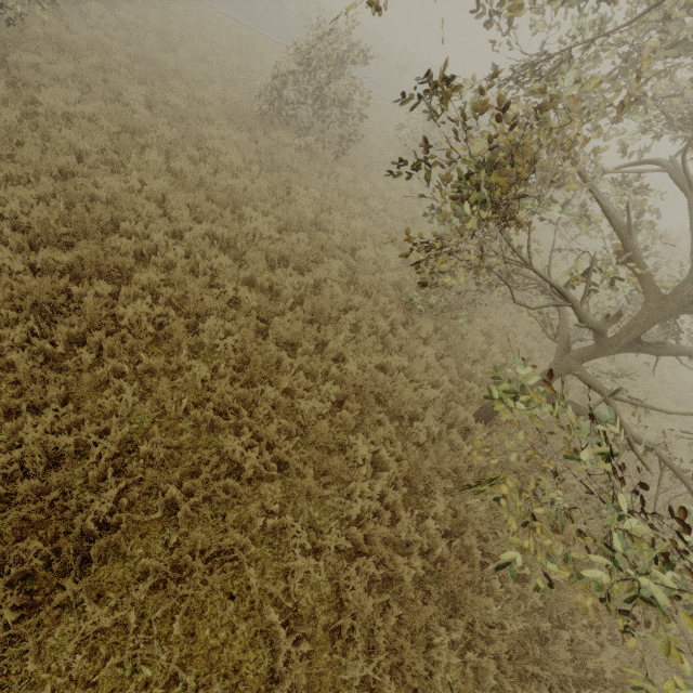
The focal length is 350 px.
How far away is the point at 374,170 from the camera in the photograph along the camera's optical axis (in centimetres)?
1351

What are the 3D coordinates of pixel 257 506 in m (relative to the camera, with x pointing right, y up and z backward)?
(-1.25, -2.24, -4.86)

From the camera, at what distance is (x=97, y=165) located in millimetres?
7855

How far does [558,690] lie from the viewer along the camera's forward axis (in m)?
4.32

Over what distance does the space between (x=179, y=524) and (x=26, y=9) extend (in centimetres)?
1660

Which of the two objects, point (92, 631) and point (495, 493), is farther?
point (495, 493)

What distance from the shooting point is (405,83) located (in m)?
27.8

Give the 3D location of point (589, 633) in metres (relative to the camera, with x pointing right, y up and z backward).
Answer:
(3.61, -4.27, -5.15)

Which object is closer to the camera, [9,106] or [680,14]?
[680,14]

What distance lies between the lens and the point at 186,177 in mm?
8422

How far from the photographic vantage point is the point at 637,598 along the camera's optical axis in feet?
7.84

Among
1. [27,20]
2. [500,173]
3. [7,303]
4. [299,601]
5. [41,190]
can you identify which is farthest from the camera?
[27,20]

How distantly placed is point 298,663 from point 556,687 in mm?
3338

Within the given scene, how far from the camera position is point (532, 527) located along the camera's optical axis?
3.00m

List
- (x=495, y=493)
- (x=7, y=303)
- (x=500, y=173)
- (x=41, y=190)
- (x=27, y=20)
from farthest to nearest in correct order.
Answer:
(x=27, y=20)
(x=41, y=190)
(x=495, y=493)
(x=7, y=303)
(x=500, y=173)

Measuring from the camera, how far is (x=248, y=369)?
223 inches

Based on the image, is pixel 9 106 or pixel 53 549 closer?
pixel 53 549

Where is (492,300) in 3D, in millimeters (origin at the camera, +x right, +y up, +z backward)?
(4407, 1392, -10484)

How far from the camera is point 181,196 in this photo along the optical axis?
8.15 meters

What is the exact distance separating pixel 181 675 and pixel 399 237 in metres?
10.2

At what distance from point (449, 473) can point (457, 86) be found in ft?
18.9

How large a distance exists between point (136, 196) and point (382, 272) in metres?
6.02

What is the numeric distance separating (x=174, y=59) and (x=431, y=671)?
1893 cm
